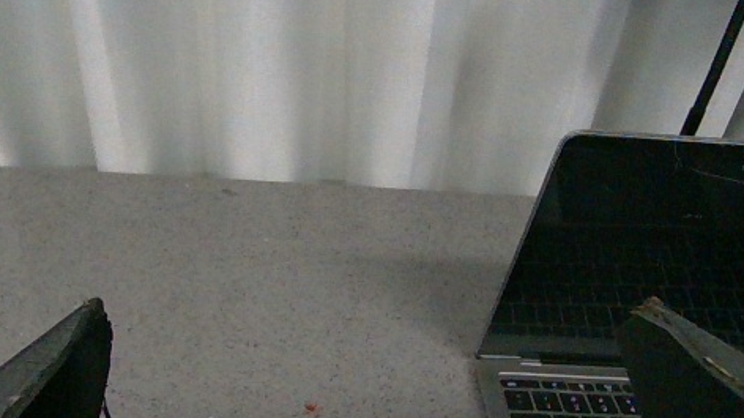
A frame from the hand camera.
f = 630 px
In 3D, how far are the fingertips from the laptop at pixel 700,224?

about 322 mm

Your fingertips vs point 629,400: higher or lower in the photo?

higher

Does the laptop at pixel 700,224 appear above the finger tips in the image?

yes

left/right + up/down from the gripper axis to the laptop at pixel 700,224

209 mm to the right, 121 mm down

